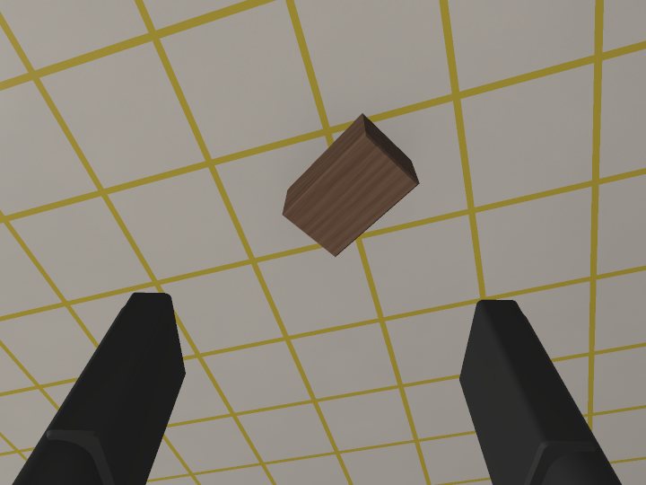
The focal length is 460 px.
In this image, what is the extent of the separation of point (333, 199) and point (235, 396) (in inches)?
4.62

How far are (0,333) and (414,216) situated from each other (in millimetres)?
174

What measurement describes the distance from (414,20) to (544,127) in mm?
51

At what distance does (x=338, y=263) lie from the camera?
166 millimetres

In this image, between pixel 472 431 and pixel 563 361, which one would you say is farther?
pixel 472 431

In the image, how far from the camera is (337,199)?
5.20 inches

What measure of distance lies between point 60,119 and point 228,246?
6.5cm

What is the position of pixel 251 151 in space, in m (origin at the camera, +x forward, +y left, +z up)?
(0.145, 0.022, 0.029)

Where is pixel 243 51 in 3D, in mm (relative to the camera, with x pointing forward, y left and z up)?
(129, 22, 54)

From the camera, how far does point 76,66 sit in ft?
0.436

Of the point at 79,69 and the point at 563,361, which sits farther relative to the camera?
the point at 563,361

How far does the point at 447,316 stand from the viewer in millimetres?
178

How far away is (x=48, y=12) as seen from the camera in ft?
0.411

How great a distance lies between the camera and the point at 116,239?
0.164 meters

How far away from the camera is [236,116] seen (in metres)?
0.139

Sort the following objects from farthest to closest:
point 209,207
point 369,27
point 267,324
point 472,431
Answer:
point 472,431 → point 267,324 → point 209,207 → point 369,27

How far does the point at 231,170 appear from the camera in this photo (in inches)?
5.84
